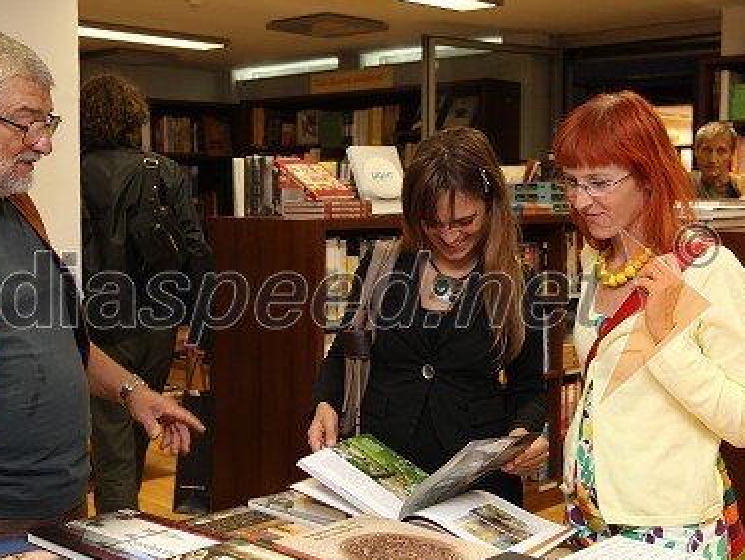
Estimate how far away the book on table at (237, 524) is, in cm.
143.6
